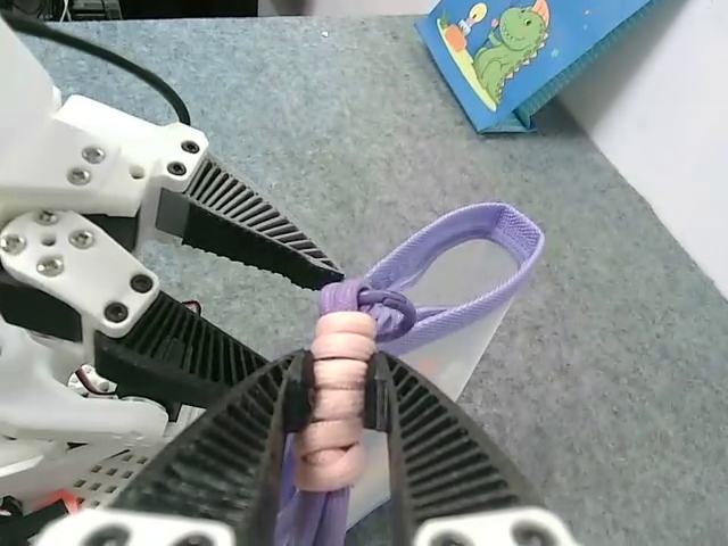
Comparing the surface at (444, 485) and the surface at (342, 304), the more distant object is the surface at (342, 304).
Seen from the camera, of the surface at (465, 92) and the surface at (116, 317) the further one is the surface at (465, 92).
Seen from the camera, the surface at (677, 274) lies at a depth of 51 cm.
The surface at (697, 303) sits 50 cm from the camera.
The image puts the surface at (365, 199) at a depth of 48 cm.
